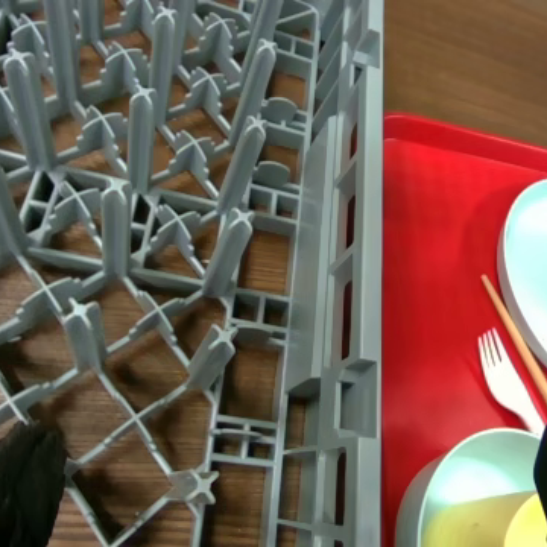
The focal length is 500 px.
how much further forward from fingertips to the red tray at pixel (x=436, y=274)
23.9 cm from the fingertips.
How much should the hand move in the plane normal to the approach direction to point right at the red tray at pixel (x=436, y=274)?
Shift 9.5 cm to the right and 7.9 cm down.
